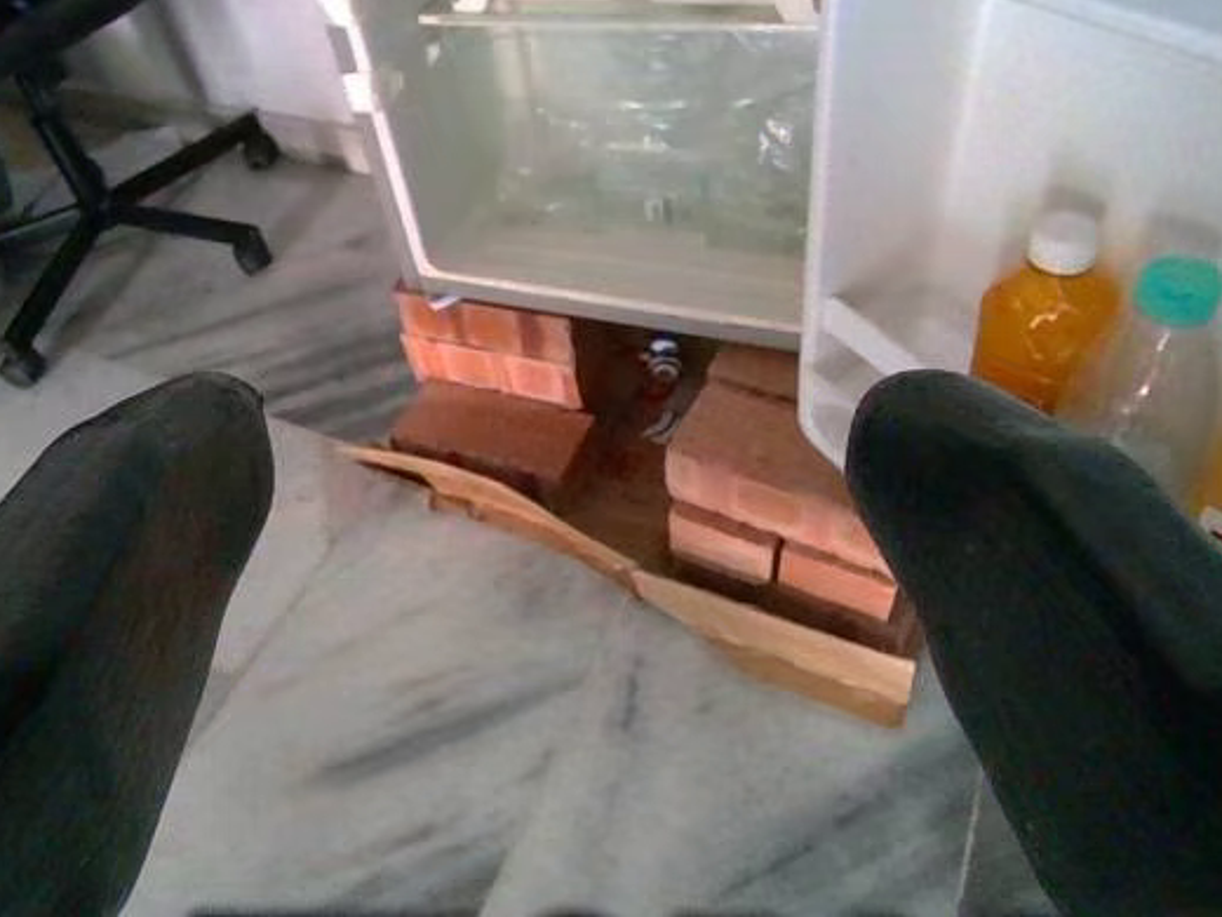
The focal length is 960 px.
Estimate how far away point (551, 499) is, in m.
0.947
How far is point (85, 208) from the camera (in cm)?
142.7
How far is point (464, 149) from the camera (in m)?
0.911
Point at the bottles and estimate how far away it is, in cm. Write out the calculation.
Position in the image: (1039, 309)
Edge pixels: (1007, 274), (1102, 342)
Apparent size = sqrt((1102 - 1007)^2 + (342 - 274)^2) = 117 px
Actual size ≈ 5.3 cm
Depth = focal length * actual size / apparent size = 960 * 5.3 / 117 = 43.5 cm
